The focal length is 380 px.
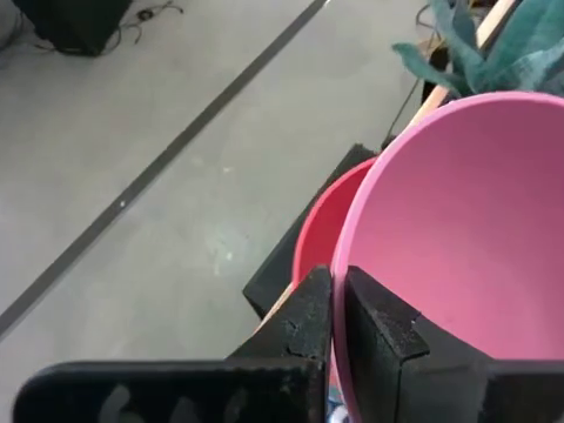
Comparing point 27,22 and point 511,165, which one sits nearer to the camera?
point 511,165

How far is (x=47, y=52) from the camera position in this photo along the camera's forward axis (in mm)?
2203

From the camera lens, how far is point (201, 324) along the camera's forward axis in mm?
1326

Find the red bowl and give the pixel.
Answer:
[316, 240]

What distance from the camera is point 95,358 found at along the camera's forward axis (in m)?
1.355

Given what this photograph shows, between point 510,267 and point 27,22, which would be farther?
point 27,22

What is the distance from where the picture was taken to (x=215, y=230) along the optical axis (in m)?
1.478

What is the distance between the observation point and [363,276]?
0.311ft

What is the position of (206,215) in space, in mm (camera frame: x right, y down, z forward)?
(-296, 16, 1516)

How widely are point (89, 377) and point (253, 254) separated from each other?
1.377 metres

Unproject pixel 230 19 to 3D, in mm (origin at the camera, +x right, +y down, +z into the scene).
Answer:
(-267, -1012, 2022)

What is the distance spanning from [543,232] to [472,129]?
0.057 meters

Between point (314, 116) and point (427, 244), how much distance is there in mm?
1539

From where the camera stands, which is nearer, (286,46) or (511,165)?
(511,165)

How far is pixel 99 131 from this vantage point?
1847 millimetres

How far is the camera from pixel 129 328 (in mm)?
1377

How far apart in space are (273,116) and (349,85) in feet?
1.197

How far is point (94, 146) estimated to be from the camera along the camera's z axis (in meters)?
1.805
